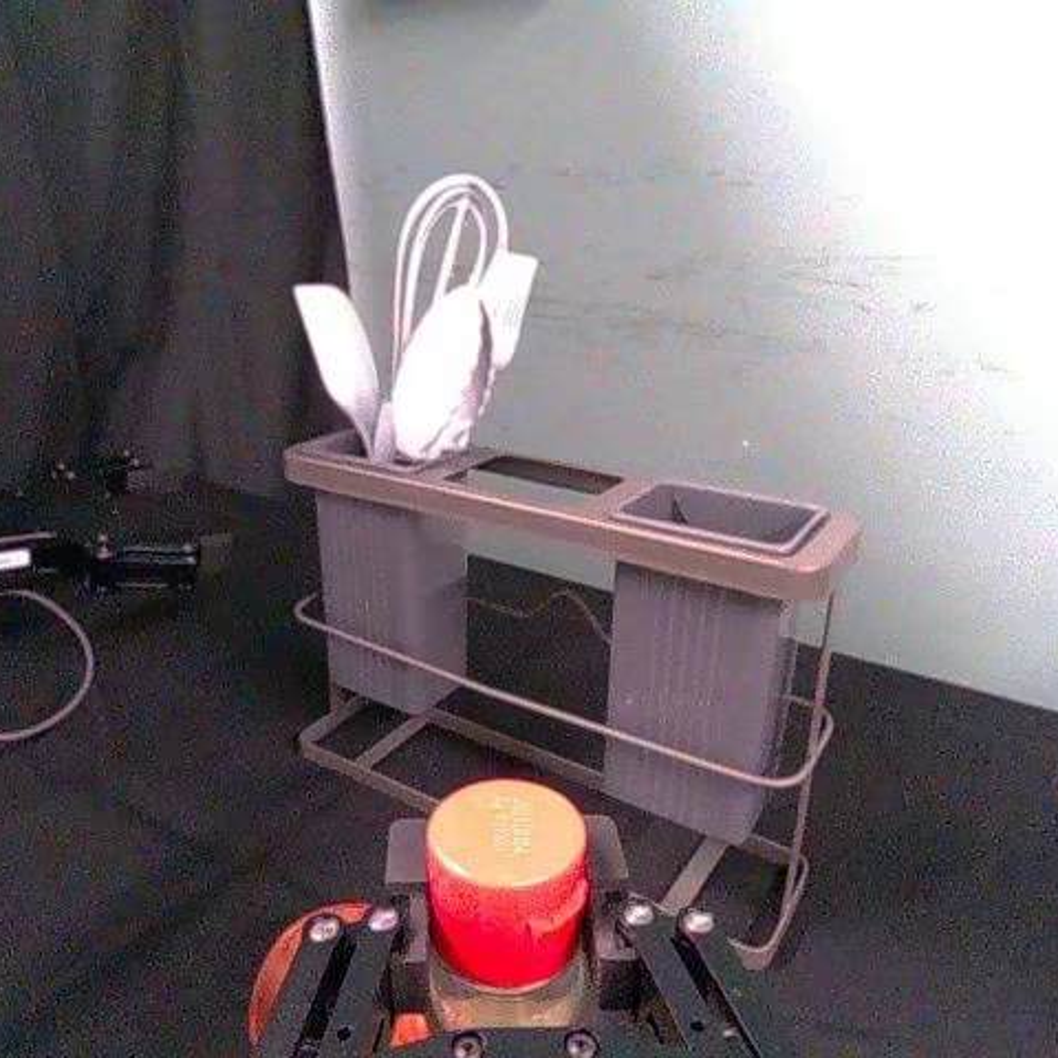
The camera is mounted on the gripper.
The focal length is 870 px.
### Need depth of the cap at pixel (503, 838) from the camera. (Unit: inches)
5 in

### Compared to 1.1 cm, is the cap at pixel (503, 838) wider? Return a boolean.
true

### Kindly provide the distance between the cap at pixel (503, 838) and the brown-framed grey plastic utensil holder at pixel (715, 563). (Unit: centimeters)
17 cm

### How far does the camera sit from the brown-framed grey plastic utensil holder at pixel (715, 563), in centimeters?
28 cm

